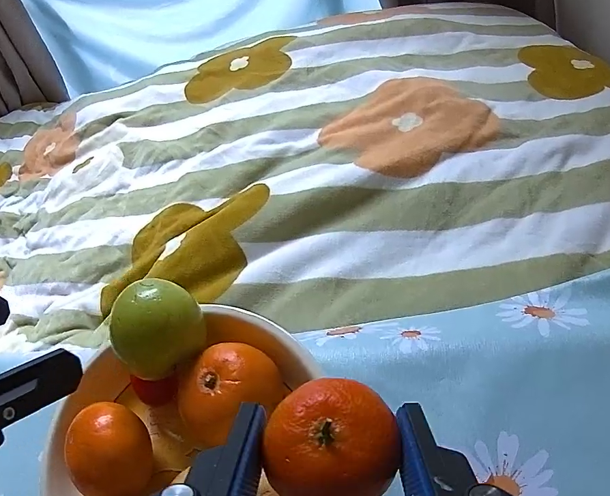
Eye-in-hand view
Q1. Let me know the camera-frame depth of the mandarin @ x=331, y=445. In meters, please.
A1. 0.091 meters

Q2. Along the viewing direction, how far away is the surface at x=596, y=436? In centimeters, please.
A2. 16.8 centimeters

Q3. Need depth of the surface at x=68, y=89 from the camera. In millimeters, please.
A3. 1360 millimeters

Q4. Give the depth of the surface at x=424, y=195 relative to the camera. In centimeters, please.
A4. 54.7 centimeters

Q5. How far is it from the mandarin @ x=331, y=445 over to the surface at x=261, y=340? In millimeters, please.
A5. 138 millimeters

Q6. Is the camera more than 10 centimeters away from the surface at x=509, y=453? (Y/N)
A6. Y

